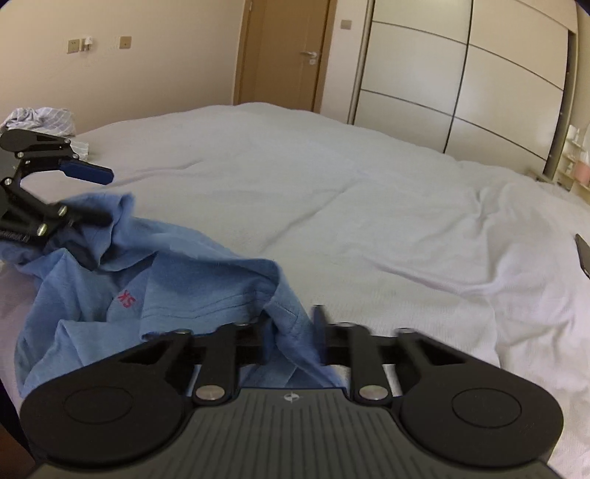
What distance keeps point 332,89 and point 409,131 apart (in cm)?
68.6

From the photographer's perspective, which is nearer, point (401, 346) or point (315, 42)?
point (401, 346)

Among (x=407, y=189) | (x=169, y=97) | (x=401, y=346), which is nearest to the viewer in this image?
(x=401, y=346)

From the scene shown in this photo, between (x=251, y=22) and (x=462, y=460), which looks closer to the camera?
(x=462, y=460)

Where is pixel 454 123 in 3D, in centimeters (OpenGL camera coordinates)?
(120.3, 99.5, -169.3)

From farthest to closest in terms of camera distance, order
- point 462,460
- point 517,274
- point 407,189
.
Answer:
point 407,189, point 517,274, point 462,460

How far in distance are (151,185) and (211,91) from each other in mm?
2032

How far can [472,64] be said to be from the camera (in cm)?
138.5

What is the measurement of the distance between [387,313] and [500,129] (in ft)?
7.210

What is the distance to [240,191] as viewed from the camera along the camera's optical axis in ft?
1.432

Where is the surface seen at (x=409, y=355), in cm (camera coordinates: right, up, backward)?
(3.3, -2.9, -7.1)

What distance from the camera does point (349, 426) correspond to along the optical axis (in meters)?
0.047

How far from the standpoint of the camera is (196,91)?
5.956 feet

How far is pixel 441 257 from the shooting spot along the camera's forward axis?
35.7 cm

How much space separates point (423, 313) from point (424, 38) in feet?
7.292

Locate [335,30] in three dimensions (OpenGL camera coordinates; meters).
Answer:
(0.306, 1.724, -1.613)

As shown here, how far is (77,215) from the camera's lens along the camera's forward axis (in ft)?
0.565

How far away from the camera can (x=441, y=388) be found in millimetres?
54

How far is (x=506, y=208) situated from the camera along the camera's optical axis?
486 mm

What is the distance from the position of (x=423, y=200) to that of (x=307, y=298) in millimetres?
409

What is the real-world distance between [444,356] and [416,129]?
2225mm

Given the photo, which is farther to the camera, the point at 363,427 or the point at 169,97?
the point at 169,97

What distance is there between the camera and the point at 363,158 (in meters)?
0.708
